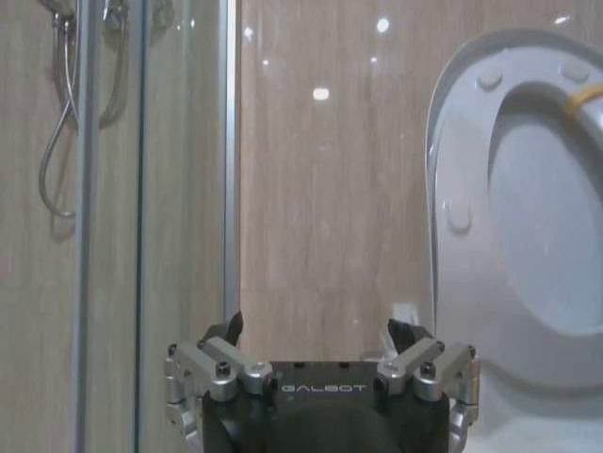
Operator: Where along the depth axis is the surface at (468,142), counting from the camera? Answer in cm. Round it. Just the number.
Robot: 46
Operator: More than 150 cm between the camera and the surface at (246,108)? (Y/N)
Robot: N.
Operator: Is the surface at (594,164) set back farther from the camera than the surface at (236,139)? (Y/N)
Robot: N.
